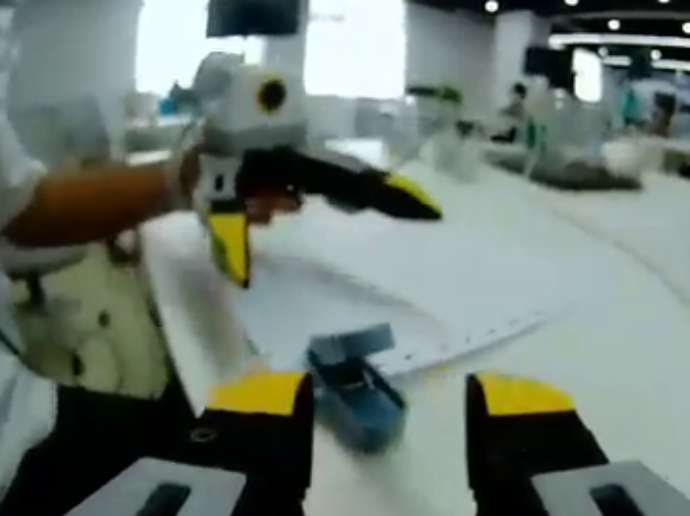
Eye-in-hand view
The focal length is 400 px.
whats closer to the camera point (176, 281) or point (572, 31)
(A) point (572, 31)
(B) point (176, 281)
B
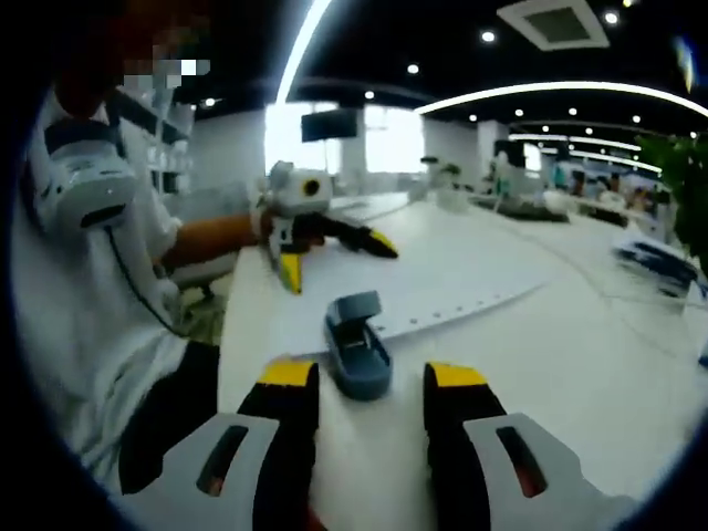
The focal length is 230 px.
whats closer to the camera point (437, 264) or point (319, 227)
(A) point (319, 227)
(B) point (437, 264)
B
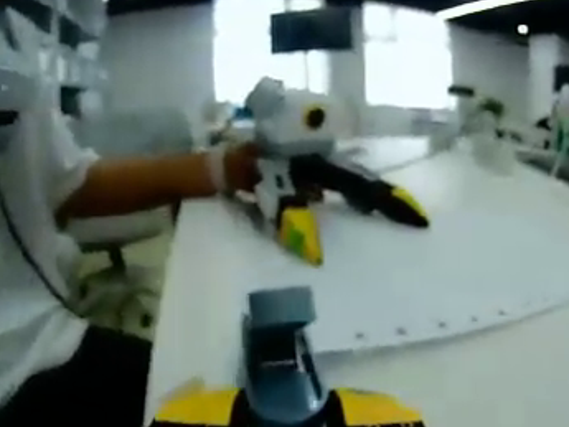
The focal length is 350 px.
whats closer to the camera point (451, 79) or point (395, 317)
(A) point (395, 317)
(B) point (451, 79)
A
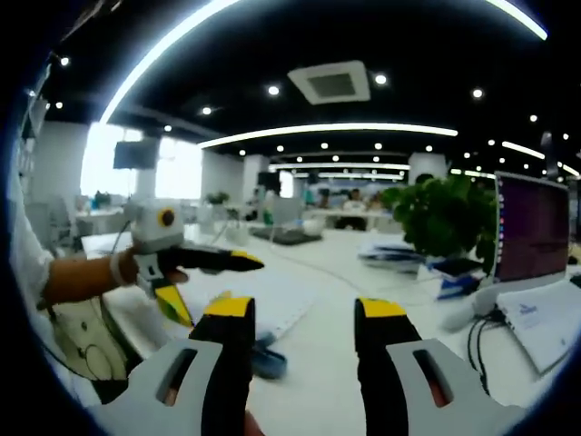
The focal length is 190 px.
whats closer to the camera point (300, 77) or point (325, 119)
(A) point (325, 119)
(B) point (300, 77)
B
